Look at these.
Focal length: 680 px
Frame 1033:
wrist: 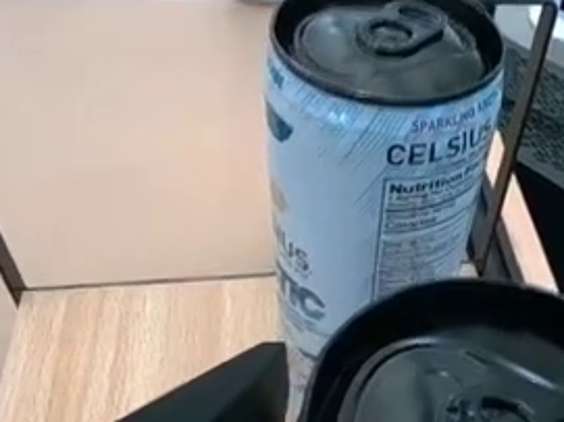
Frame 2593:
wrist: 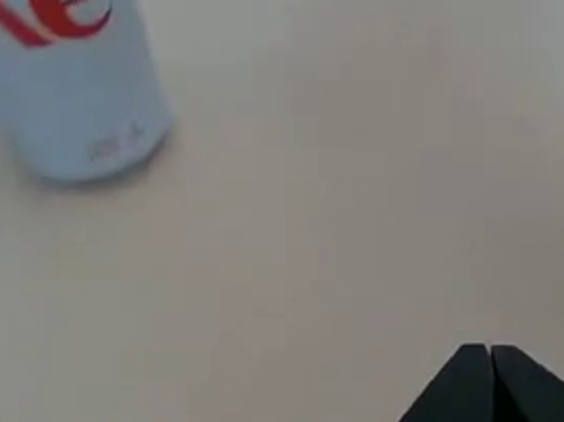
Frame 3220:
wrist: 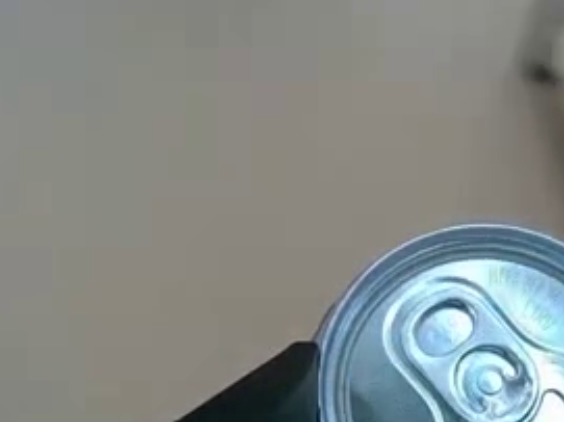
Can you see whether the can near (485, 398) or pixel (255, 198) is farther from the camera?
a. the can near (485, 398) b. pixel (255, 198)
b. pixel (255, 198)
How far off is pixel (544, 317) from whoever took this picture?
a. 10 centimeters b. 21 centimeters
a. 10 centimeters
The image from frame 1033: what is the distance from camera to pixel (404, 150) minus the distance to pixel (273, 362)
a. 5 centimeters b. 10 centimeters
a. 5 centimeters
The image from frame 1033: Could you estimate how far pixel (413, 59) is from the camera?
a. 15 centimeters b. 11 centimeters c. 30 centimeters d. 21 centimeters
a. 15 centimeters
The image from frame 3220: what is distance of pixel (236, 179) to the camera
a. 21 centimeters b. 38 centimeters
b. 38 centimeters
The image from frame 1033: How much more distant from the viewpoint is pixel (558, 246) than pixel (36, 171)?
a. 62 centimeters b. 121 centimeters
a. 62 centimeters
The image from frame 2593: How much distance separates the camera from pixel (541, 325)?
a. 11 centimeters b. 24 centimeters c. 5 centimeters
b. 24 centimeters
